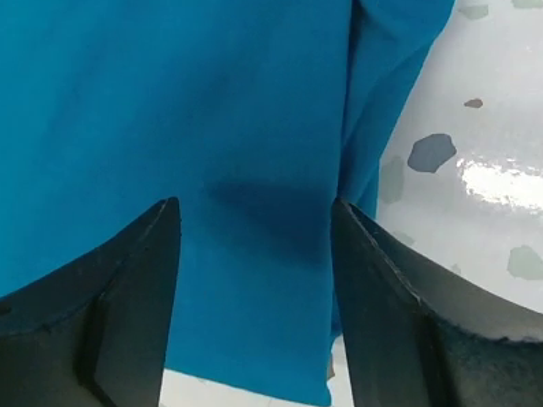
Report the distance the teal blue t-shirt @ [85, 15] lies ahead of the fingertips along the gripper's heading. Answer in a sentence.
The fingertips would draw even with the teal blue t-shirt @ [85, 15] after a forward move of 62 millimetres.
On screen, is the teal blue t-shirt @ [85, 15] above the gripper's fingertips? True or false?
True.
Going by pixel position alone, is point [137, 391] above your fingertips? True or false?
False.
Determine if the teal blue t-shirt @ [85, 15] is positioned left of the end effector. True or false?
True.
